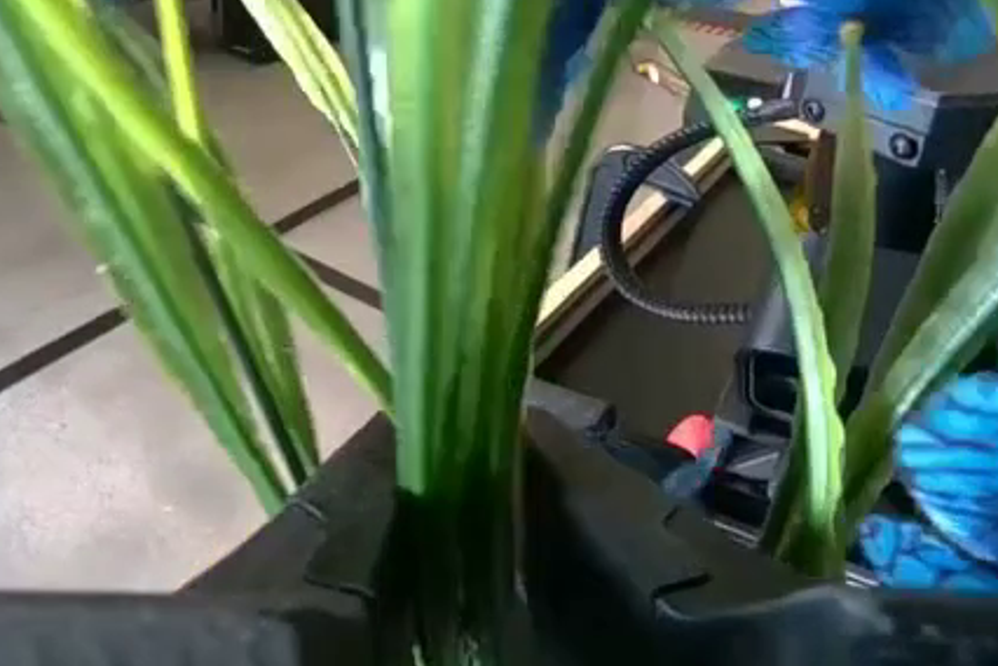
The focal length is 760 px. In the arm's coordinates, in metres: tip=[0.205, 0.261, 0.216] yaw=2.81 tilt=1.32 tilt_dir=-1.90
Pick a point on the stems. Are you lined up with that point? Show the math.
Stems: at (453, 238)
Spot straight below the gripper: (471, 446)
Offset right in the picture ≈ -0.004 m
Offset up in the picture ≈ -0.011 m, ignoring height (the point only appears above the landing spot because of the viewpoint)
Picture right, in the arm's axes = (cos(yaw), sin(yaw)) = (cos(2.81), sin(2.81)) = (-0.946, 0.326)
Picture up, in the arm's axes = (-sin(yaw), cos(yaw)) = (-0.326, -0.946)
Move = offset right · picture right + offset up · picture up = -0.004 · (-0.946, 0.326) + (-0.011) · (-0.326, -0.946) = (0.007, 0.009) m
Target = tip + move = (0.205, 0.261) + (0.007, 0.009) = (0.212, 0.270) m
Distance to move = √(0.007² + 0.009²) = 0.011 m
Lined up (within 0.02 m)? 0.011 < 0.02, so yes
